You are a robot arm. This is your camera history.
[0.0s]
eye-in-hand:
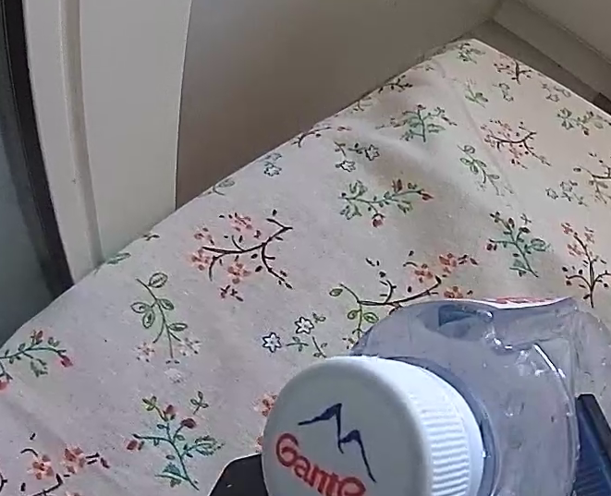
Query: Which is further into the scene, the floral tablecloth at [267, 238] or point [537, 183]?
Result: Point [537, 183]
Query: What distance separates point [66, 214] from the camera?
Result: Around 23.3 cm
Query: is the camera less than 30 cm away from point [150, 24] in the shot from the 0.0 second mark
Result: Yes
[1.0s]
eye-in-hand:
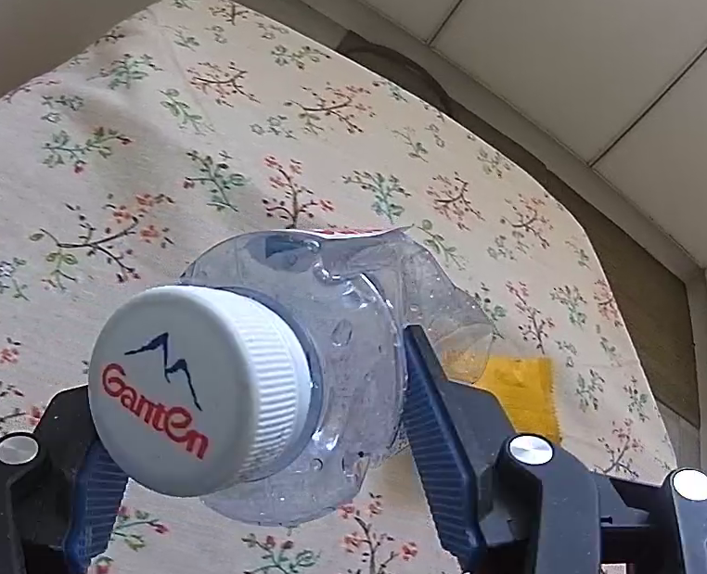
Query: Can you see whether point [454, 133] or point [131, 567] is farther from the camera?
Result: Point [454, 133]
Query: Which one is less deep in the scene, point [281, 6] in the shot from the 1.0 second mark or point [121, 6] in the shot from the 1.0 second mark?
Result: Point [121, 6] in the shot from the 1.0 second mark
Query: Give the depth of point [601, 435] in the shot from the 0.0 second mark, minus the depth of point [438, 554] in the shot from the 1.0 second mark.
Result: -20.6 cm
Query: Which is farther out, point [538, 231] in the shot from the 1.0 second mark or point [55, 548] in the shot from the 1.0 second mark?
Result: Point [538, 231] in the shot from the 1.0 second mark
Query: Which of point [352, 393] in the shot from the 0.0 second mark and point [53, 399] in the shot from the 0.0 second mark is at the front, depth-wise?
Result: Point [352, 393] in the shot from the 0.0 second mark
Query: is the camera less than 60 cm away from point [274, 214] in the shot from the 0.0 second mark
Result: Yes
